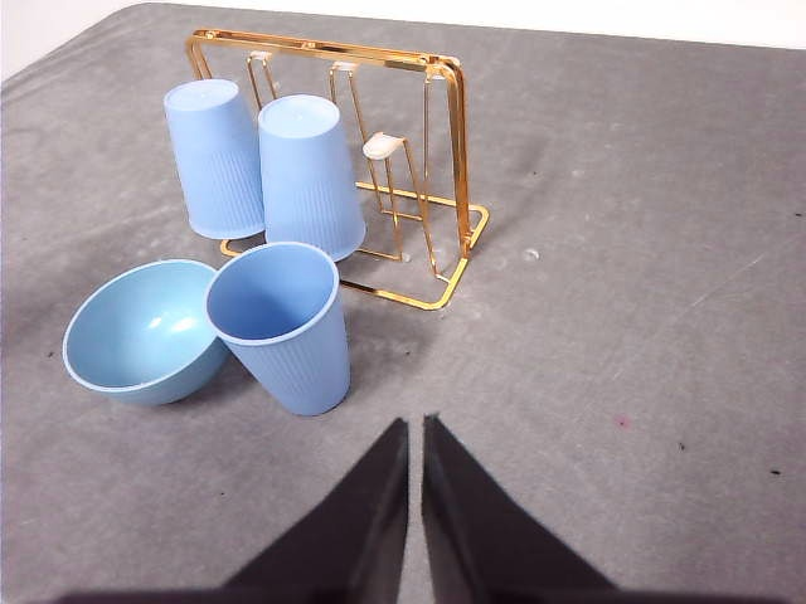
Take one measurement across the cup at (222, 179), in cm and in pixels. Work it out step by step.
True size ≈ 12.5 cm
Endpoints: (202, 79), (235, 238)
Apparent size = √((235 − 202)² + (238 − 79)²) = 162 px
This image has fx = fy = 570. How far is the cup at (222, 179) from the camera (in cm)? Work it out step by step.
Depth = focal length × true size ÷ apparent size = 570 × 12.5 ÷ 162 = 44.0 cm
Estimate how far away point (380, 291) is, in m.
0.47
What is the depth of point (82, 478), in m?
0.39
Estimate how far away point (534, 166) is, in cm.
55.5
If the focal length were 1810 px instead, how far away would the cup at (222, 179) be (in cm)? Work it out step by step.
Depth = focal length × true size ÷ apparent size = 1810 × 12.5 ÷ 162 = 139.7 cm
